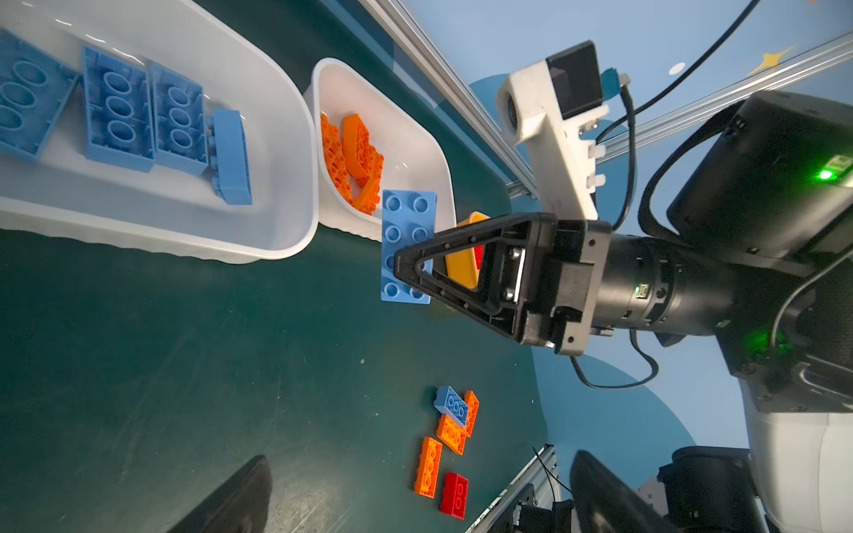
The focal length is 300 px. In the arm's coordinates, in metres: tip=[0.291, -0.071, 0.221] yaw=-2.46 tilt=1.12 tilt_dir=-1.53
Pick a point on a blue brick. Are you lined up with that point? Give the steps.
Blue brick: pixel (407, 206)
Where the gripper would land if lowered vertically: (199, 420)
Gap right in the image ≈ 0.032 m
Gap up in the image ≈ 0.116 m
Image right, in the arm's axes = (cos(yaw), sin(yaw)) = (cos(-2.46), sin(-2.46)) = (-0.777, -0.630)
Image up, in the arm's axes = (-sin(yaw), cos(yaw)) = (0.630, -0.777)
Move = gap right × image right + gap up × image up = 0.032 × (-0.777, -0.630) + 0.116 × (0.630, -0.777) = (0.048, -0.110) m
Goal = tip + move = (0.291, -0.071) + (0.048, -0.110) = (0.339, -0.181) m
Length of the move = √(0.048² + (-0.110)²) = 0.120 m
Lined up (within 0.02 m)? 0.120 ≥ 0.02, so no
